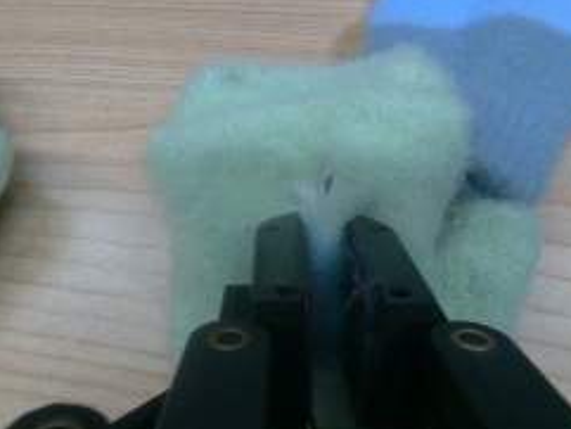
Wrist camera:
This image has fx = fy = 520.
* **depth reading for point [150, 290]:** 124 millimetres
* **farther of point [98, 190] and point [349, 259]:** point [98, 190]
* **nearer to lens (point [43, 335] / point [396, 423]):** point [396, 423]
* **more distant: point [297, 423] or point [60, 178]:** point [60, 178]
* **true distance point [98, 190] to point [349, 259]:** 82 millimetres
